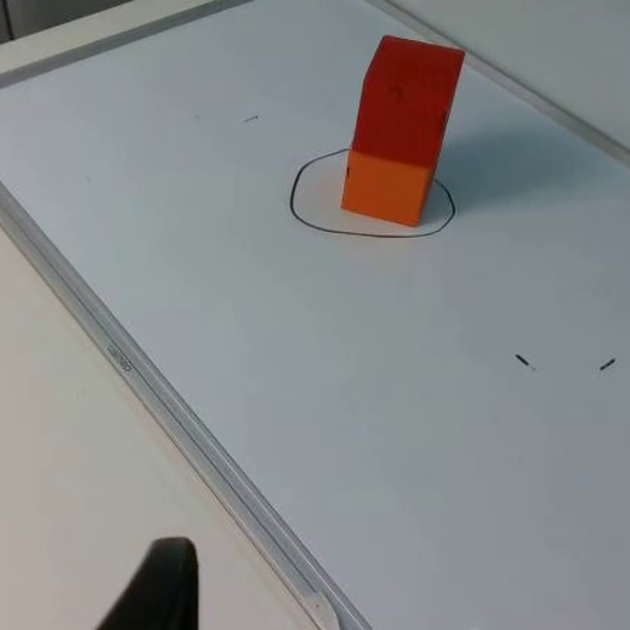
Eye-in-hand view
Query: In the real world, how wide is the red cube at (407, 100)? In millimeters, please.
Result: 51
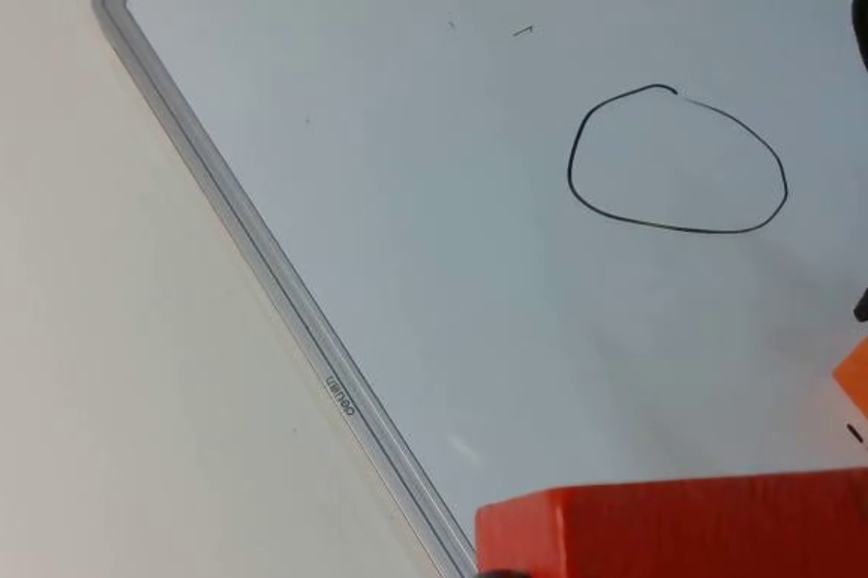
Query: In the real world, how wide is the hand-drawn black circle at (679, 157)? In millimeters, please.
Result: 108
